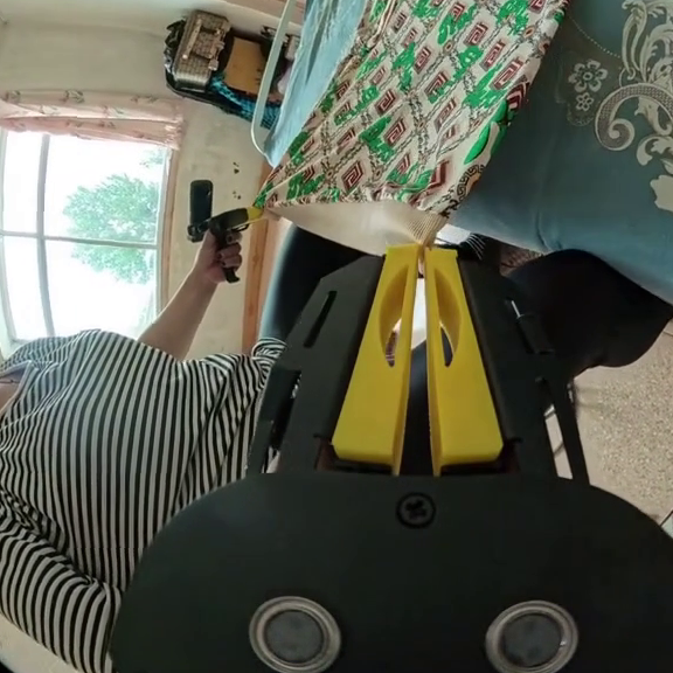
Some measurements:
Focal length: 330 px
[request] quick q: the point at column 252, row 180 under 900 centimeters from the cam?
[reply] Yes.
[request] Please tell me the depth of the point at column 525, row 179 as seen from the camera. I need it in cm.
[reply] 29.0 centimeters.
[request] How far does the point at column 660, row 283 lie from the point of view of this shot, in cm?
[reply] 19.4 centimeters.
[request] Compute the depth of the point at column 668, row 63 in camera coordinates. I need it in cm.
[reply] 11.4 centimeters.
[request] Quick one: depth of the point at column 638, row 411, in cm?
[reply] 63.8 centimeters.
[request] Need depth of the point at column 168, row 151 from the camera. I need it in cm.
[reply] 314.2 centimeters.
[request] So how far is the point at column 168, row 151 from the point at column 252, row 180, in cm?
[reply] 107.6 centimeters.
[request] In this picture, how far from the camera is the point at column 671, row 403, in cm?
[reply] 54.9 centimeters.
